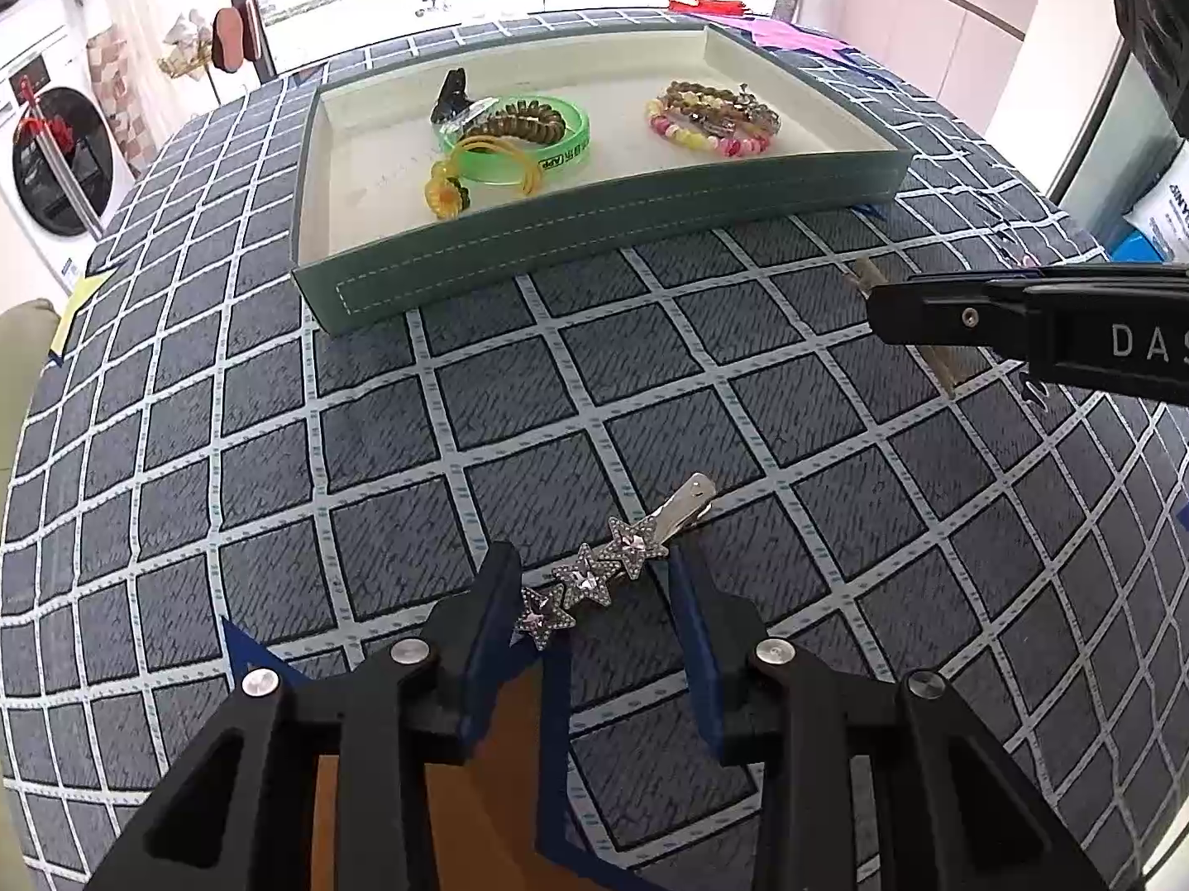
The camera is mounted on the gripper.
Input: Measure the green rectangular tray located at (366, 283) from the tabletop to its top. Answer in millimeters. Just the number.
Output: 30
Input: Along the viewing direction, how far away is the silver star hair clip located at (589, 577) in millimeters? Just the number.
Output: 124
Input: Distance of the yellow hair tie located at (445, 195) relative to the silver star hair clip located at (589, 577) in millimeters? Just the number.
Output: 159
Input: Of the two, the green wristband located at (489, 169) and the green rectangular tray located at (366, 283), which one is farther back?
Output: green wristband
